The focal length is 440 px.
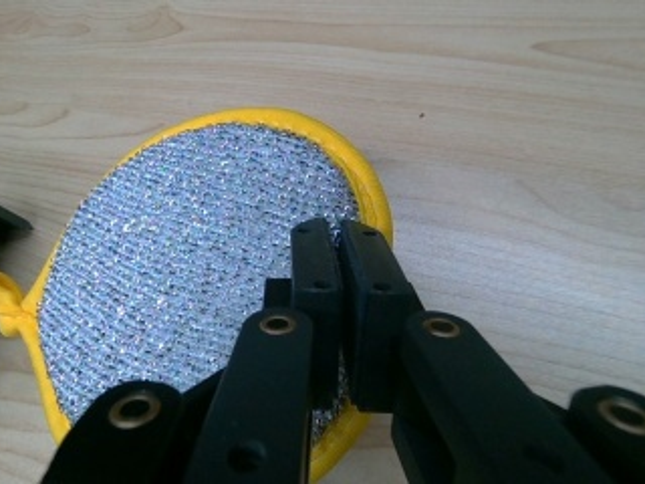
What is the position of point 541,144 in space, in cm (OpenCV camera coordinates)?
(7.8, -3.5, 16.1)

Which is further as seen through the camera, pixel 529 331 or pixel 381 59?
pixel 381 59

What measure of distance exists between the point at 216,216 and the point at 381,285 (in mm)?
78

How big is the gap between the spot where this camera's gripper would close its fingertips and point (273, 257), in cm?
2.0

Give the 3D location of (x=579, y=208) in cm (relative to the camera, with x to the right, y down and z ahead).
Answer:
(8.5, -1.1, 15.0)

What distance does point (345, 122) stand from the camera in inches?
7.23

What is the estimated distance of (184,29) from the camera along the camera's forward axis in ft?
0.758

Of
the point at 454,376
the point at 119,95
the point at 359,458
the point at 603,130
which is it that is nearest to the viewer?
the point at 454,376

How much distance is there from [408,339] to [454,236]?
91mm

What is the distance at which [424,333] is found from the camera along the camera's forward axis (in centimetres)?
7.1

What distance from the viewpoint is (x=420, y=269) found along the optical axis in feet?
0.503

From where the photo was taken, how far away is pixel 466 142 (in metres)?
0.168

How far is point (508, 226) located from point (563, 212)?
18 mm

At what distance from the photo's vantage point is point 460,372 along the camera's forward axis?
0.205ft

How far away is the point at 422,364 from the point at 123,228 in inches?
4.99

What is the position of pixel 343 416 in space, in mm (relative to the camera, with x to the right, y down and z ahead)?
(5, 40, 101)

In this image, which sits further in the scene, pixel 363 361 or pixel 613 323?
pixel 613 323

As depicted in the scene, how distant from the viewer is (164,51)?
0.746 feet

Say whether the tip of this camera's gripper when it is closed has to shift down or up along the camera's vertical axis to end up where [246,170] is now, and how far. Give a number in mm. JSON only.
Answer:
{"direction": "up", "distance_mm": 31}

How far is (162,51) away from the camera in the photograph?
0.747ft

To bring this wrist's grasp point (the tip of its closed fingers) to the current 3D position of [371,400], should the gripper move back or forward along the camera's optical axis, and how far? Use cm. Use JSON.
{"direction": "back", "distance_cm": 3.1}

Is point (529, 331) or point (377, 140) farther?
point (377, 140)

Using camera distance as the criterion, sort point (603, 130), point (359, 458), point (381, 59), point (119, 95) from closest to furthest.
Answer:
1. point (359, 458)
2. point (603, 130)
3. point (381, 59)
4. point (119, 95)

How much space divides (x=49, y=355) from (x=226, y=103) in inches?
5.06

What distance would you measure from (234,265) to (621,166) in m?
0.132

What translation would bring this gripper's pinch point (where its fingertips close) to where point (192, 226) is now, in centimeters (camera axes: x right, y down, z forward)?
(-4.5, -1.1, 3.0)

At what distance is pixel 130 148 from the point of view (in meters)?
0.206
